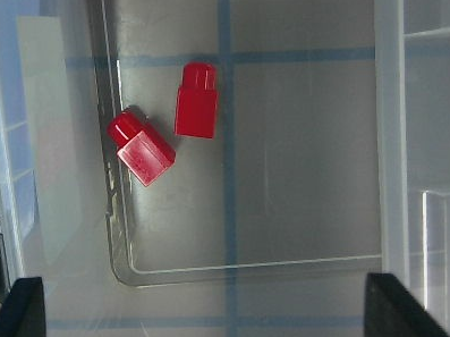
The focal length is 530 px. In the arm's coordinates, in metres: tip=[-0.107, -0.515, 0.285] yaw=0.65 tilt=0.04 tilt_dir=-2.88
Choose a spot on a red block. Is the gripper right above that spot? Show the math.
Red block: at (196, 109)
Spot straight below the gripper: (190, 139)
Error right in the picture ≈ 0.005 m
Error up in the picture ≈ 0.024 m
Picture right, in the arm's axes = (cos(yaw), sin(yaw)) = (cos(0.65), sin(0.65)) = (0.796, 0.605)
Picture up, in the arm's axes = (-sin(yaw), cos(yaw)) = (-0.605, 0.796)
Move = error right × picture right + error up × picture up = 0.005 × (0.796, 0.605) + 0.024 × (-0.605, 0.796) = (-0.011, 0.022) m
Goal = tip + move = (-0.107, -0.515) + (-0.011, 0.022) = (-0.118, -0.493) m
Length of the move = √((-0.011)² + 0.022²) = 0.025 m
Lined up (within 0.02 m)? 0.025 ≥ 0.02, so no
